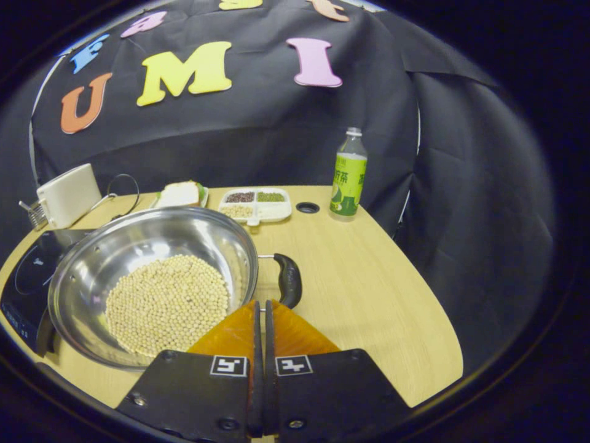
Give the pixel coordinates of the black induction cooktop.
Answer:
(26, 274)

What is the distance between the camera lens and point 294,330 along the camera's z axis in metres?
0.099

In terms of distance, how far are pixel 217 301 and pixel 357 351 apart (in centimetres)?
17.3

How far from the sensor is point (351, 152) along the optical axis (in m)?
0.337

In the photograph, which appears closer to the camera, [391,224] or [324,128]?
[324,128]

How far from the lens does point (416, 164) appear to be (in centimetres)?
68.4

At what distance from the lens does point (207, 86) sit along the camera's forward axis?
0.478m

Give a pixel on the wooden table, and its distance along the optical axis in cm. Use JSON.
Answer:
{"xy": [369, 307], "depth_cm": 21.7}

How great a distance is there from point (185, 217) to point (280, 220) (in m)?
0.193

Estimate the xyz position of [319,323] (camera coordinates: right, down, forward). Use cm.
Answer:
(3.3, 13.1, 19.7)

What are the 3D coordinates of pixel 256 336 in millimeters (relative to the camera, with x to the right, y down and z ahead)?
(-18, 71, 90)

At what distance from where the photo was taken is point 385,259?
302 millimetres

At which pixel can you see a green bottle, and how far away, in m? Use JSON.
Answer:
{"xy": [348, 172], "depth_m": 0.350}

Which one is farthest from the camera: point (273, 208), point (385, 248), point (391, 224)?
point (391, 224)

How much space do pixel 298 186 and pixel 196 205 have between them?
0.305 meters

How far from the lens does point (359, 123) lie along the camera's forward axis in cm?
62.1

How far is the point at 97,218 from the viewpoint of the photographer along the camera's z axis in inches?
13.82

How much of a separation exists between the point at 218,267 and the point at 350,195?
279 mm

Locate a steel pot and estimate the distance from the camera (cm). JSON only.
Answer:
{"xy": [153, 246], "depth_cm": 24.0}

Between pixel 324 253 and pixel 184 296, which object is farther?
pixel 324 253

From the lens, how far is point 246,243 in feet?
0.674
